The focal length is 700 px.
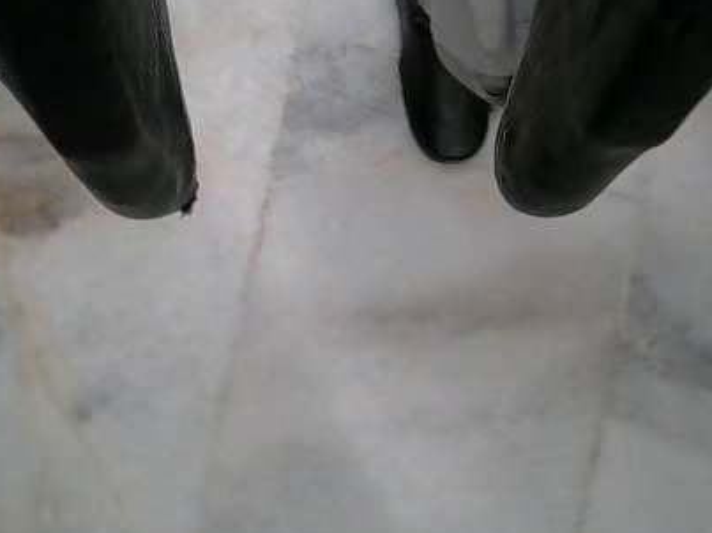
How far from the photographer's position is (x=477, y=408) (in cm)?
60.9

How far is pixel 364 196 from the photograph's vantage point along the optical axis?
0.609 meters

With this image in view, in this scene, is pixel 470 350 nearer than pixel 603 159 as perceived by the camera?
No

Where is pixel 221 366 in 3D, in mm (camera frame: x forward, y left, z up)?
(611, 118, -87)

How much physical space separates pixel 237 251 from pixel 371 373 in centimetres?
15.7

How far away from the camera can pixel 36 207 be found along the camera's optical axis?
611 mm

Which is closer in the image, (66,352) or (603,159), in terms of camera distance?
(603,159)

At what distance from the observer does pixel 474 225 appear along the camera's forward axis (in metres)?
0.607

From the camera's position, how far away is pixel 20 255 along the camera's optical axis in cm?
61.1

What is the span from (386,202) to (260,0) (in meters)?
0.207

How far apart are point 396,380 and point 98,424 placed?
266 mm

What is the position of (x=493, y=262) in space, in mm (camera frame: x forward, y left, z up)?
(604, -116, 4)

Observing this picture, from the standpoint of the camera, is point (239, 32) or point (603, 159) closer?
point (603, 159)

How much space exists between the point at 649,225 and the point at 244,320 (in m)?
0.357

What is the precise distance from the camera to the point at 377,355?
0.611 meters

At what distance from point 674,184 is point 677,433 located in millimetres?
211

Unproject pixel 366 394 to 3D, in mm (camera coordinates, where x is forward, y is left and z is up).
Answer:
(611, -8, -110)

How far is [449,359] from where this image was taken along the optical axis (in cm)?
60.8

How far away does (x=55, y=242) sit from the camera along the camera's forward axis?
61.1 centimetres

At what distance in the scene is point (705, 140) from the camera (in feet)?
1.969

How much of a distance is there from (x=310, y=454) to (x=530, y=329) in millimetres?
218
